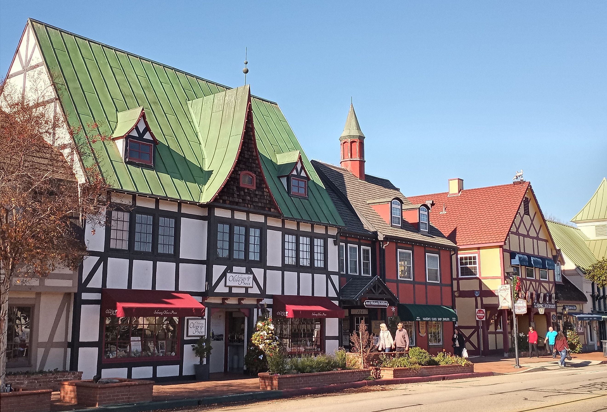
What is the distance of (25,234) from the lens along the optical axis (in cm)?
1403

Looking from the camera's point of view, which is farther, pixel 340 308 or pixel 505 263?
pixel 505 263

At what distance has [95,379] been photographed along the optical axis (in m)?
15.4

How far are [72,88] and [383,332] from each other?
14.9m

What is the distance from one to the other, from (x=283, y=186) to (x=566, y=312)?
29.0 metres

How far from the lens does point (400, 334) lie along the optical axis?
24984mm

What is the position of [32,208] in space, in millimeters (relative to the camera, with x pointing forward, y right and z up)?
(14539, -6301, -59)

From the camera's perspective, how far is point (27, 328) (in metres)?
18.4

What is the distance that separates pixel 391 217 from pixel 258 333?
1294cm

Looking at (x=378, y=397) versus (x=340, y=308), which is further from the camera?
(x=340, y=308)

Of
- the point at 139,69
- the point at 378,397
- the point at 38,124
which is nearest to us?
the point at 38,124

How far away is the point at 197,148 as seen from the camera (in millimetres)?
25391

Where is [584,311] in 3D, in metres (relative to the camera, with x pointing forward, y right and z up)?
(50.66, 22.76, -8.56)

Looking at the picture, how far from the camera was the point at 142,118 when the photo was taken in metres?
22.2

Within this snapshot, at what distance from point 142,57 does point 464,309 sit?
24.9 meters

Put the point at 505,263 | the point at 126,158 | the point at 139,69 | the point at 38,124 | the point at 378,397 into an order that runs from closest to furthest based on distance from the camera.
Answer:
the point at 38,124 < the point at 378,397 < the point at 126,158 < the point at 139,69 < the point at 505,263

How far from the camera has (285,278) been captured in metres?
25.8

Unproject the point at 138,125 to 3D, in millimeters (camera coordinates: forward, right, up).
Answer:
(22094, -5833, 2850)

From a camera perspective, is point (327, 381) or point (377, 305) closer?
point (327, 381)

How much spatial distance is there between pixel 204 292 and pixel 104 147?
6.16 meters

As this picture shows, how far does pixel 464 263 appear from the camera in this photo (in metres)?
40.4

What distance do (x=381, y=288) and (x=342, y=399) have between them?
12.8m

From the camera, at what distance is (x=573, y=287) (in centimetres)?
4981
